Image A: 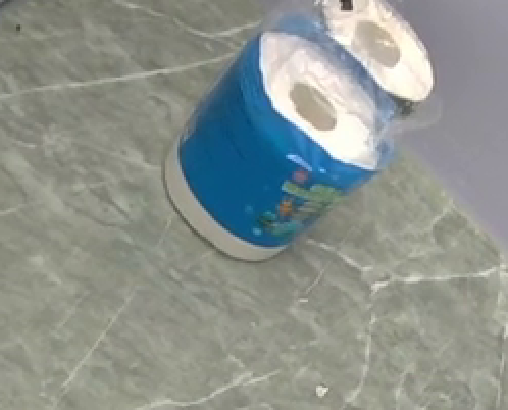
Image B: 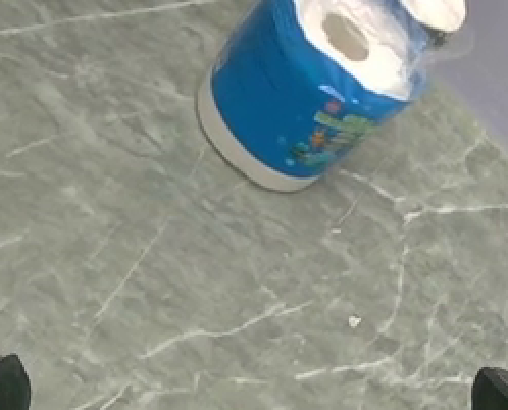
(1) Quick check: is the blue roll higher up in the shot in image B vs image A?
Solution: Yes
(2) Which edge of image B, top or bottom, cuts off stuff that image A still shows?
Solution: Top
